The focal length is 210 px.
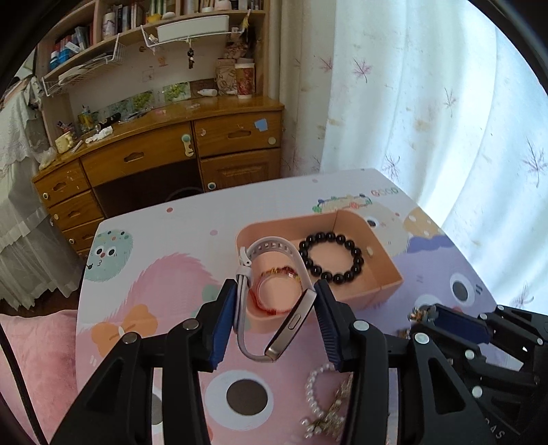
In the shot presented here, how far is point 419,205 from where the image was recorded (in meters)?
0.389

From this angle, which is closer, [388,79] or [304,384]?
[304,384]

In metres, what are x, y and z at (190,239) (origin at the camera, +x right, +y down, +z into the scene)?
(-0.127, 0.011, 0.308)

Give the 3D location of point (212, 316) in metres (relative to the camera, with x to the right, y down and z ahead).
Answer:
(-0.026, 0.036, 0.084)

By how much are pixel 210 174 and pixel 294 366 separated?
0.774m

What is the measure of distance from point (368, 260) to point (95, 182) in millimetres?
957

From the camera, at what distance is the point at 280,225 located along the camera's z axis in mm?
279

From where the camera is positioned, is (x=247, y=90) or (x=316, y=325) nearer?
(x=316, y=325)

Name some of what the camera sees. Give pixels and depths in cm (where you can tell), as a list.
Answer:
- table (144, 260): 27.6 cm
- watch (274, 301): 23.8 cm
- gold brooch (337, 407): 14.5 cm
- black bead bracelet (331, 257)
- pink box (387, 270): 23.0 cm

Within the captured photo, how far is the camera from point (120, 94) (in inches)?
30.34

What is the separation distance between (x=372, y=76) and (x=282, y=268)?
1.634 ft

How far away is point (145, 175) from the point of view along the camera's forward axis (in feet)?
3.162

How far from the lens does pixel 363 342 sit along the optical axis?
2.58 inches

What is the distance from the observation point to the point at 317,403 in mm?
156

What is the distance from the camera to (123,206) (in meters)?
0.905

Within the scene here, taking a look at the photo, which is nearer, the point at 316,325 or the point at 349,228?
the point at 316,325

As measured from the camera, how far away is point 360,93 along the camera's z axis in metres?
0.401

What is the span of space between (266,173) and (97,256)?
742 mm
